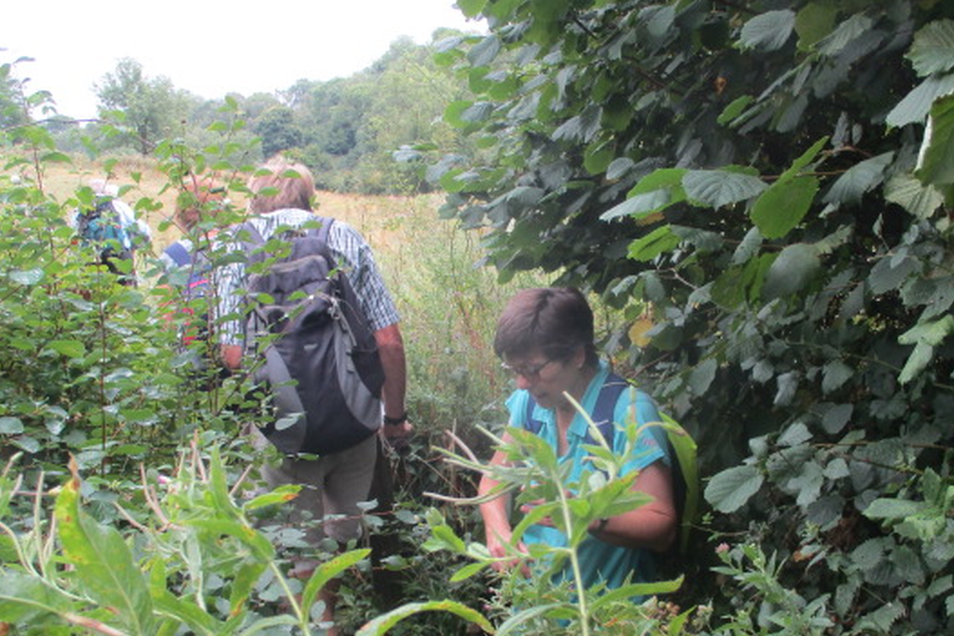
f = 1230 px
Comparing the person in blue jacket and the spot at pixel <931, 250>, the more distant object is the person in blue jacket.
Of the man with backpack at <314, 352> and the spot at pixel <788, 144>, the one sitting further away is the man with backpack at <314, 352>.
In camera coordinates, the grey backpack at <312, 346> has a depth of 3.26 meters.
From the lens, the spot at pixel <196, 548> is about 1.46 meters away.
